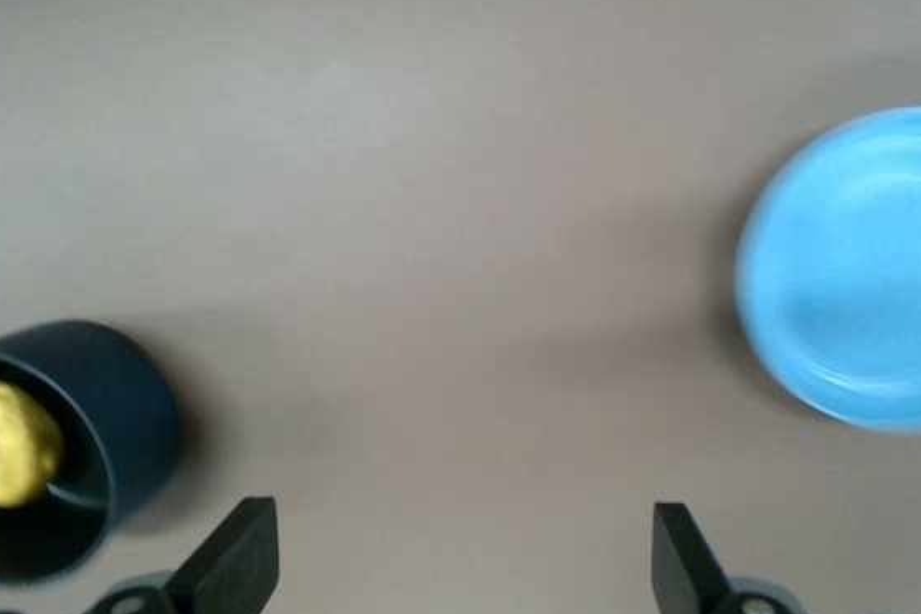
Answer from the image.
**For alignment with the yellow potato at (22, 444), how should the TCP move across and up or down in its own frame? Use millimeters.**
319 to the left; 81 down

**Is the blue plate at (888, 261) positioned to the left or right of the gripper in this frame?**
right

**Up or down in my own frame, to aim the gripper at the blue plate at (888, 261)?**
up

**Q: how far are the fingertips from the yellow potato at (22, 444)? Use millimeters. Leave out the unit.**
420

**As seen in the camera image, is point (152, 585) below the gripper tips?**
yes

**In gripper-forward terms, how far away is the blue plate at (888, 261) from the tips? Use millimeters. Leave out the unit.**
241

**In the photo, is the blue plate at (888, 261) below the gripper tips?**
no

